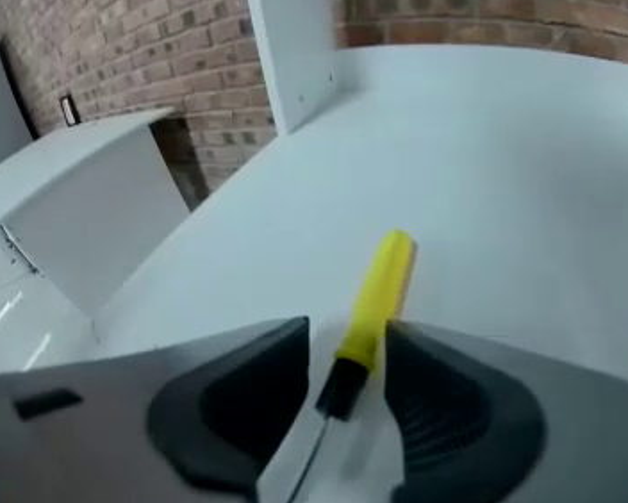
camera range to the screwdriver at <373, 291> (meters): 0.136
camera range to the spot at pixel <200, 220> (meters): 0.229
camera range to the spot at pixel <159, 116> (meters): 0.697
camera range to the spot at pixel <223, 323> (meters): 0.157
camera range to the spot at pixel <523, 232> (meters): 0.155
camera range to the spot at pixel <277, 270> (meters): 0.177
